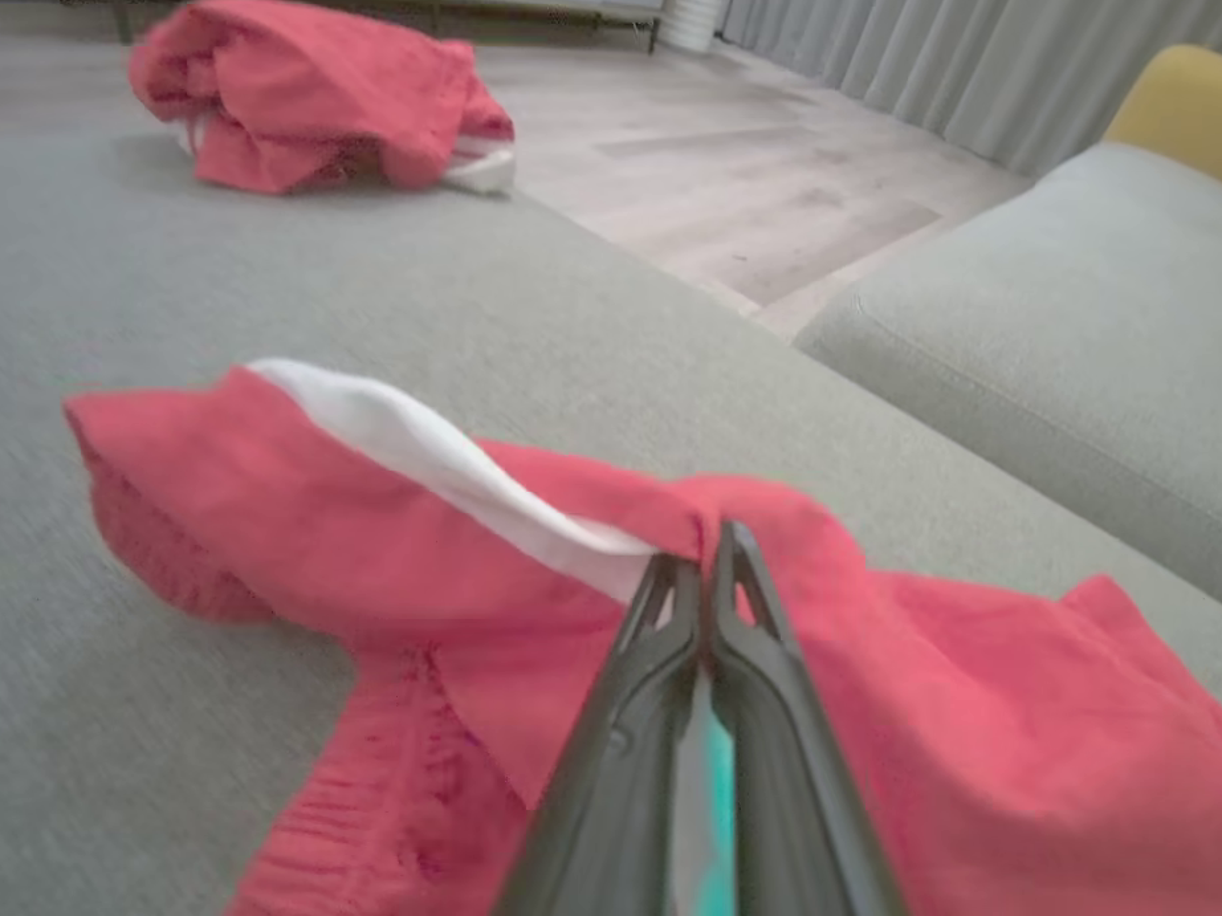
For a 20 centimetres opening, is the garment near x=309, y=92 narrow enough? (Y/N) Y
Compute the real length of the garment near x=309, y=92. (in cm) 18.7 centimetres, roughly.
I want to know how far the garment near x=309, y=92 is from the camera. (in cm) I'd estimate 31.3 centimetres.
